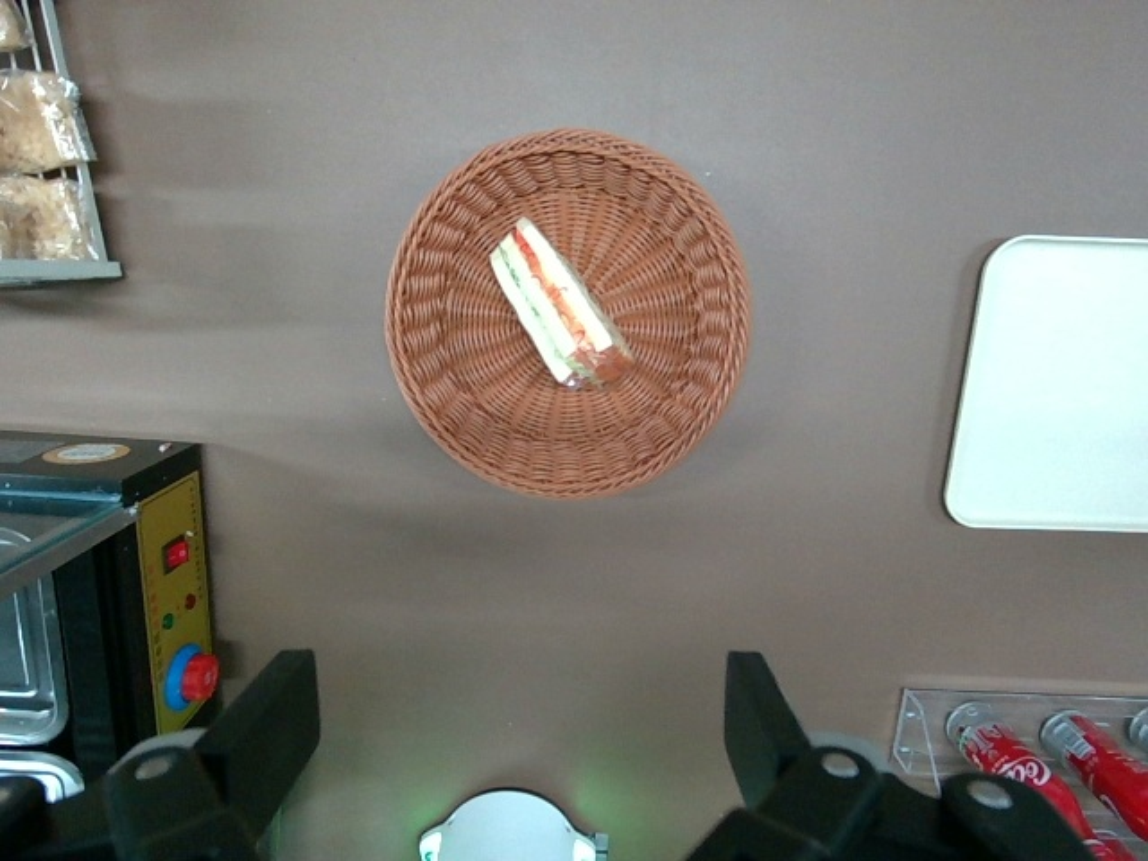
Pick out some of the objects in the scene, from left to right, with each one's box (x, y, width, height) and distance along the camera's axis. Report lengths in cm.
1. bagged bread: [0, 68, 95, 106]; 53.2 cm
2. bagged bread: [0, 176, 99, 84]; 55.0 cm
3. black yellow toaster oven: [0, 430, 219, 366]; 53.6 cm
4. brown wicker basket: [386, 129, 364, 370]; 58.7 cm
5. wrapped sandwich: [490, 217, 143, 170]; 49.5 cm
6. white tray: [945, 237, 203, 294]; 63.4 cm
7. red soda can: [945, 703, 189, 158]; 67.2 cm
8. red soda can: [1040, 710, 108, 129]; 62.2 cm

